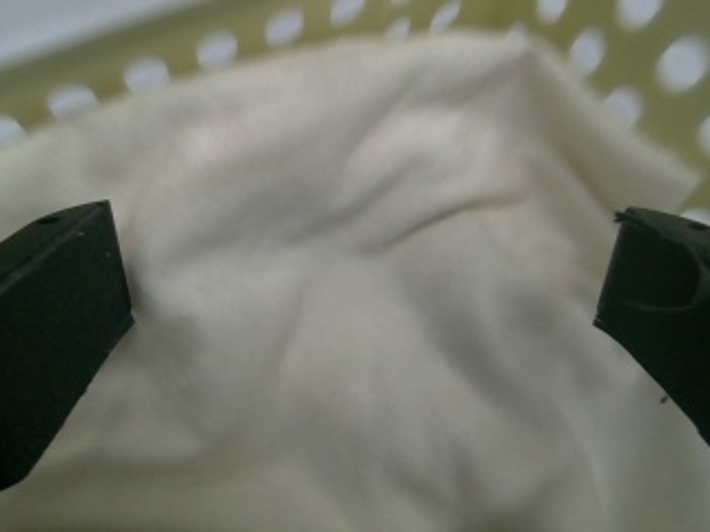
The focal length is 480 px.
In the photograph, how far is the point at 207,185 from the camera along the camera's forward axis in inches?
3.51

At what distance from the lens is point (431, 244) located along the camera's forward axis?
0.349 feet

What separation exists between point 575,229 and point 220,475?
0.307 ft

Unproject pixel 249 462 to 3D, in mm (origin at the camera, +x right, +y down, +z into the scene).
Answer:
(-20, 38, 91)

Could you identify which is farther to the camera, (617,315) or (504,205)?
(504,205)

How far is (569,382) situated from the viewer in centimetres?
10.7

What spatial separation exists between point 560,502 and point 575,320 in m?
0.038

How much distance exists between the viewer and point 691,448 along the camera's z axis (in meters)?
0.107

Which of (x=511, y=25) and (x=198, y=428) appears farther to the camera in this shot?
(x=511, y=25)

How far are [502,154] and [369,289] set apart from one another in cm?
4.3

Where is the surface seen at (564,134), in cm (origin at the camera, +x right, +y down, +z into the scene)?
(4.5, -2.9, 10.6)

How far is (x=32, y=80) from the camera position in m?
0.086

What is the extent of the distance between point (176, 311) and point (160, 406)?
0.018 meters

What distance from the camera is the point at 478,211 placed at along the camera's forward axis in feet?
0.360

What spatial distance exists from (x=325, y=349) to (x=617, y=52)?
87 mm

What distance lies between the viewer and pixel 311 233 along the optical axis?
100mm

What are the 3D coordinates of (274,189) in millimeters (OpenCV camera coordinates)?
(-16, -15, 93)

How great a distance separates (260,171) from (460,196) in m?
0.044

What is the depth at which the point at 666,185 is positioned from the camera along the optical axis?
100 mm

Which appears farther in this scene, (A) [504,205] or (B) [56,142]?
(A) [504,205]

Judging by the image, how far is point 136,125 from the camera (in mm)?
89
